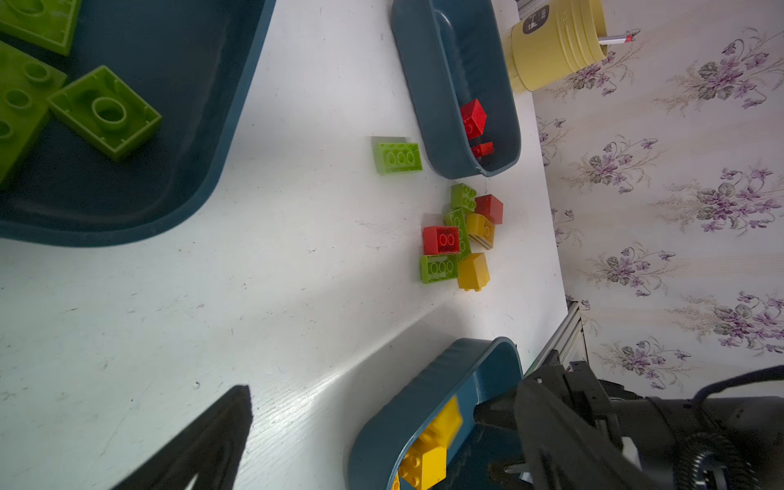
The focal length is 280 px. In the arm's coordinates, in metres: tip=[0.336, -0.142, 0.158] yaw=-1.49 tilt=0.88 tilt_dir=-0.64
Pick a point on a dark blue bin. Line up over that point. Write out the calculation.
Dark blue bin: at (437, 53)
Spot straight below the gripper: (257, 338)
Offset right in the image: about 0.148 m
Offset up in the image: about 0.270 m
Image right, in the arm's axes = (cos(yaw), sin(yaw)) = (cos(-1.49), sin(-1.49)) = (0.081, -0.997)
Image up, in the arm's axes = (-sin(yaw), cos(yaw)) = (0.997, 0.081)
Move = offset right * image right + offset up * image up = 0.148 * (0.081, -0.997) + 0.270 * (0.997, 0.081) = (0.281, -0.126) m
Goal = tip + move = (0.336, -0.142) + (0.281, -0.126) = (0.617, -0.268) m
Distance to move = sqrt(0.281^2 + (-0.126)^2) = 0.308 m
Lined up before the move (within 0.02 m)? 0.308 >= 0.02, so no
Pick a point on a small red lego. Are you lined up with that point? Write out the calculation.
Small red lego: at (488, 205)
Spot straight below the gripper: (257, 338)
Offset right in the image: about 0.306 m
Offset up in the image: about 0.149 m
Image right, in the arm's axes = (cos(yaw), sin(yaw)) = (cos(-1.49), sin(-1.49)) = (0.081, -0.997)
Image up, in the arm's axes = (-sin(yaw), cos(yaw)) = (0.997, 0.081)
Move = offset right * image right + offset up * image up = 0.306 * (0.081, -0.997) + 0.149 * (0.997, 0.081) = (0.173, -0.293) m
Goal = tip + move = (0.336, -0.142) + (0.173, -0.293) = (0.509, -0.435) m
Distance to move = sqrt(0.173^2 + (-0.293)^2) = 0.340 m
Lined up (within 0.02 m)? 0.340 >= 0.02, so no
